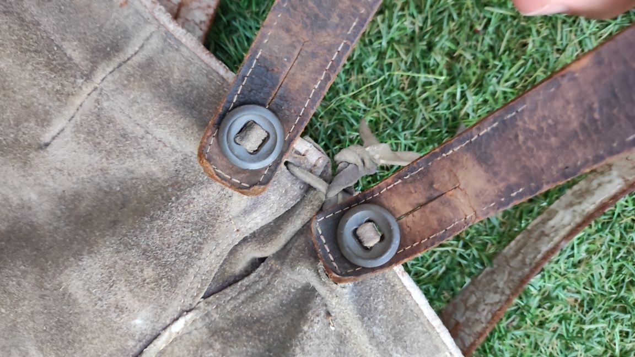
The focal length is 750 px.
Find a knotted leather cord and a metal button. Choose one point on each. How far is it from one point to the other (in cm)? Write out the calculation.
Knotted leather cord: at (353, 165), depth: about 32.6 cm
Metal button: at (249, 153), depth: about 30.0 cm
Offset in the image plane: about 4.3 cm
Depth offset = 32.6 - 30.0 = 2.6 cm
Straight-line distance = sqrt(offset in the image plane^2 + depth offset^2) = sqrt(4.3^2 + 2.6^2) = 5.0 cm
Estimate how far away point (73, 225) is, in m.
0.328
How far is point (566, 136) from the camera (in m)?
0.287
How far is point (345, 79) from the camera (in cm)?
39.3
